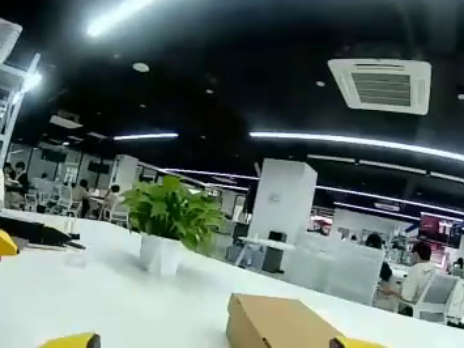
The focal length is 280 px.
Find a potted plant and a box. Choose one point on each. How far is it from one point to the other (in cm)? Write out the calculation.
Potted plant: at (171, 217), depth ≈ 86.1 cm
Box: at (279, 339), depth ≈ 33.7 cm
Difference across the image ≈ 26.2 cm
Depth difference = 86.1 - 33.7 = 52.4 cm
Distance = √(difference across the image² + depth difference²) = √(26.2² + 52.4²) = 58.6 cm
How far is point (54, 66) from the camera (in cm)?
302.4
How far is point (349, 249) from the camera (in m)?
1.14
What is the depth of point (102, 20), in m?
1.92
